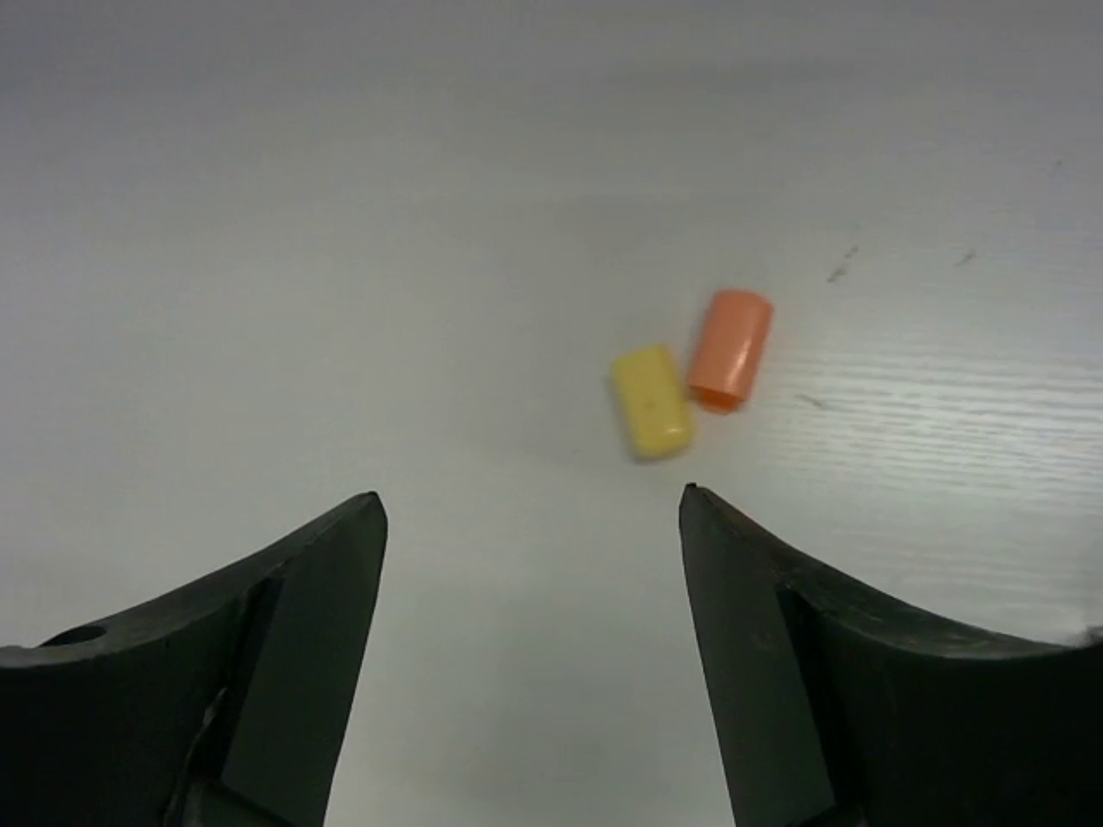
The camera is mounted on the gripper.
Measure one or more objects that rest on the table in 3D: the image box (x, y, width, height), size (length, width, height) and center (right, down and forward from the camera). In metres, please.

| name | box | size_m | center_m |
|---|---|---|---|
| orange cylinder | [688, 289, 86, 125] | [0.044, 0.023, 0.019] | [0.068, -0.022, 0.259] |

